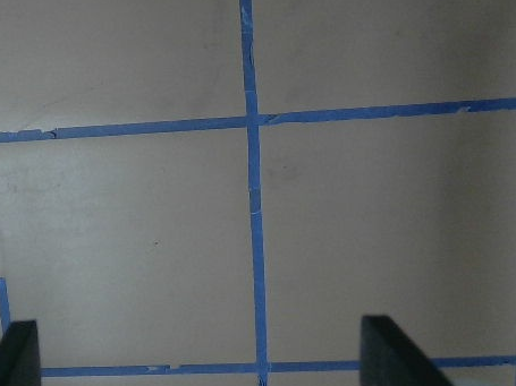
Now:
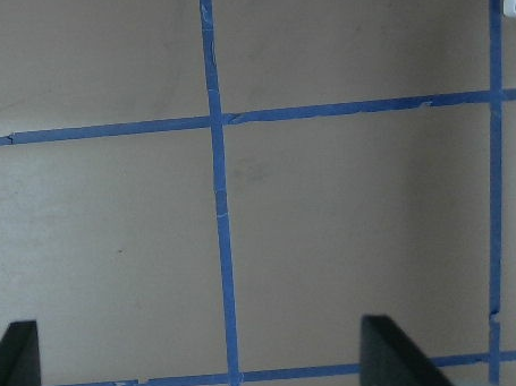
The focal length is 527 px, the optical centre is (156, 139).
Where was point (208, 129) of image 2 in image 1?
[244, 129]
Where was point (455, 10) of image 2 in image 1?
[498, 16]
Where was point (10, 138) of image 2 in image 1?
[54, 133]
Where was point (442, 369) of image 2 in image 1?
[469, 369]
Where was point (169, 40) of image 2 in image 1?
[209, 41]
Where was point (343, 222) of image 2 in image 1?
[375, 223]
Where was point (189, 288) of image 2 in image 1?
[222, 281]
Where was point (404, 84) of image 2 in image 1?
[442, 89]
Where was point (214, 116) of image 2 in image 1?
[251, 116]
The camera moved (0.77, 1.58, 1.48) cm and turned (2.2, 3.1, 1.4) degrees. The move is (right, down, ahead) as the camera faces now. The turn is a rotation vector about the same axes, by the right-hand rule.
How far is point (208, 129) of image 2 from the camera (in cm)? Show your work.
Same point in image 1: (244, 129)
Lens distortion: small
With the camera's turn undone = (244, 129) rotated by (-2.2, -3.1, -1.4) degrees = (215, 147)
Parallax in y = 147 - 129 = 18 px
Pixels from centre = 147 - 139 = 8 px
Depth = (focal length * move down - pixels from centre * move ahead) / parallax = (527 * 1.58 - 8 * 1.48) / 18 = (832.66 - 11.84) / 18 = 820.82 / 18 = 45.6 cm
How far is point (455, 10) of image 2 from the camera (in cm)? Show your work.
Same point in image 1: (498, 16)
Lens distortion: small
With the camera's turn undone = (498, 16) rotated by (-2.2, -3.1, -1.4) degrees = (454, 33)
Parallax in y = 33 - 10 = 23 px
Pixels from centre = 33 - 139 = -106 px
Depth = (focal length * move down - pixels from centre * move ahead) / parallax = (527 * 1.58 - (-106) * 1.48) / 23 = (832.66 - (-156.88)) / 23 = 989.54 / 23 = 43.0 cm
